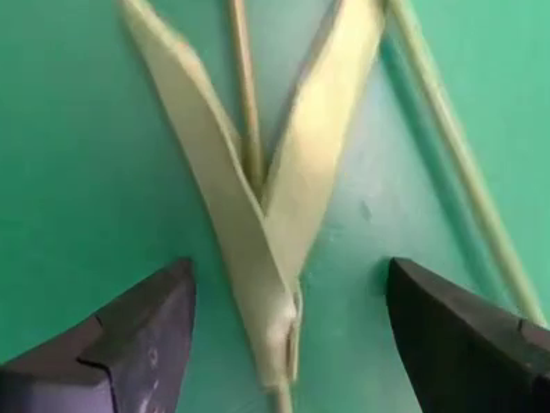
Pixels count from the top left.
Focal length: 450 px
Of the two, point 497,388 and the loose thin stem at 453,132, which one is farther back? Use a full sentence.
Ranking point 497,388 and the loose thin stem at 453,132 by depth, the farther comes out as the loose thin stem at 453,132.
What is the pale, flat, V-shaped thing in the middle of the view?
It looks like a dried piece of plant with two flat, leaf-like blades joined at the base.
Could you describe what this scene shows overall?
Pale, dried-looking plant pieces lie on a smooth green surface, including flat blades and thin stalks. Two dark gripper fingers reach in from the lower corners, on either side of the central piece.
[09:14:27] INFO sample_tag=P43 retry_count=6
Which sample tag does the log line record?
P43
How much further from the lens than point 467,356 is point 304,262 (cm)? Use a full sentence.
Along the optical axis, point 304,262 is offset behind point 467,356 by 3.9 cm.
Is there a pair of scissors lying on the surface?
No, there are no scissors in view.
